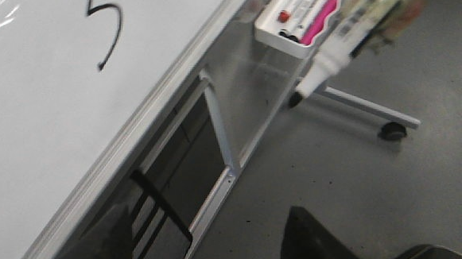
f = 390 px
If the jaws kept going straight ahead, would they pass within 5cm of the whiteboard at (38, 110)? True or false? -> false
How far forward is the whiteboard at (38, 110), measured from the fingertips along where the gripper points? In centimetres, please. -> 16.2cm
